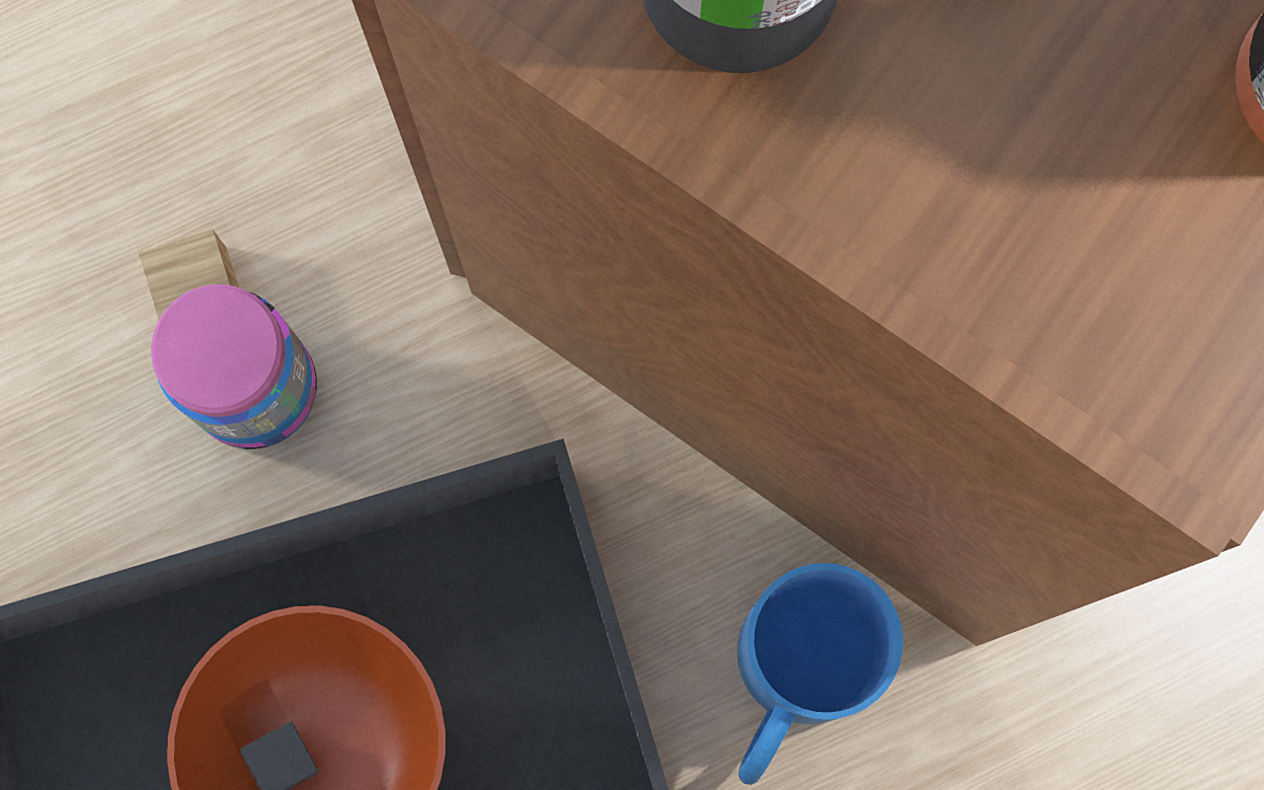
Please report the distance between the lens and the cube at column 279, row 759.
100.0 cm
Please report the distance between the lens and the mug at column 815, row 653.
106.7 cm
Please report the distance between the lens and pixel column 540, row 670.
106.7 cm
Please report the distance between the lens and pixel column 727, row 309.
75.5 cm
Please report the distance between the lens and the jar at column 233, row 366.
99.0 cm
